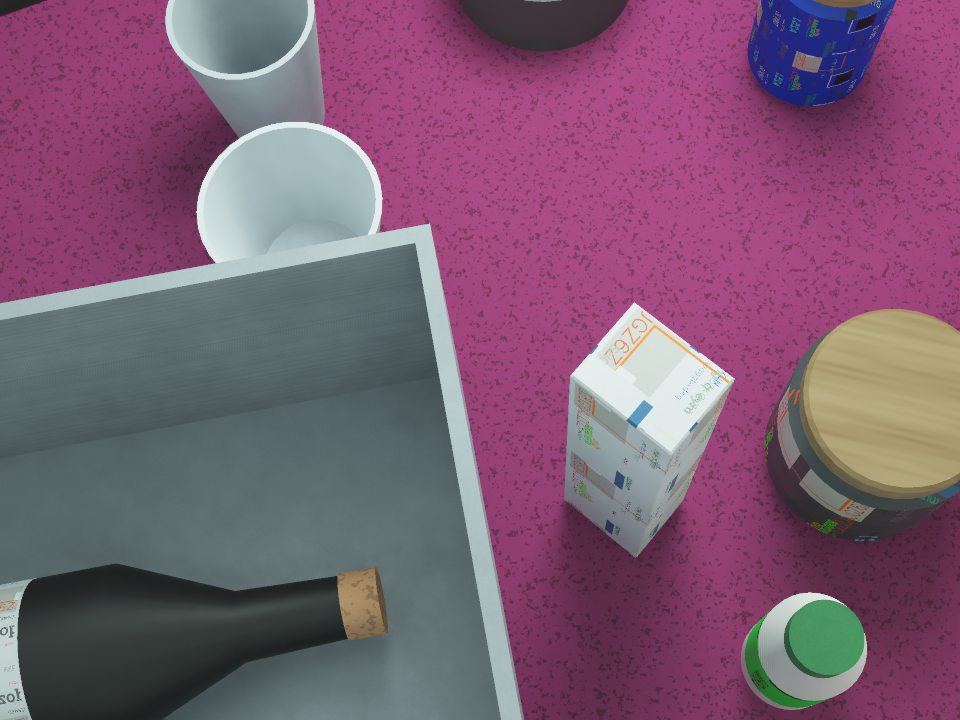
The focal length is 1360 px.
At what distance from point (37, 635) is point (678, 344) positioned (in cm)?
30.1

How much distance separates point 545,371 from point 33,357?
0.25m

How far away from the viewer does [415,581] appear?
2.133ft

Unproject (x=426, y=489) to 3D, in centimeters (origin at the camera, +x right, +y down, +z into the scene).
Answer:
(-2.6, 6.3, 66.4)

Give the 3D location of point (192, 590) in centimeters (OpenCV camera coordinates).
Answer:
(-12.7, 10.2, 60.0)

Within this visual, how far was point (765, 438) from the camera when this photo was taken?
0.66m

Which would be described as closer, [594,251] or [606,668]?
[606,668]

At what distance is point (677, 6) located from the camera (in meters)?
0.75

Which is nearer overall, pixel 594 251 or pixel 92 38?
pixel 594 251

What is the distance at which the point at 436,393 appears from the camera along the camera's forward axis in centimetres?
67.9

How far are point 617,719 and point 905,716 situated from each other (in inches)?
5.17

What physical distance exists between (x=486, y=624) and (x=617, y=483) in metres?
0.10

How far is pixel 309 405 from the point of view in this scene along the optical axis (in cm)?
68.1

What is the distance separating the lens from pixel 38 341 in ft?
1.80

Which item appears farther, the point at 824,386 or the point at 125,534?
the point at 125,534

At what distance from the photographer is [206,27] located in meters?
0.68

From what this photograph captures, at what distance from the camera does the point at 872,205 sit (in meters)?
0.70
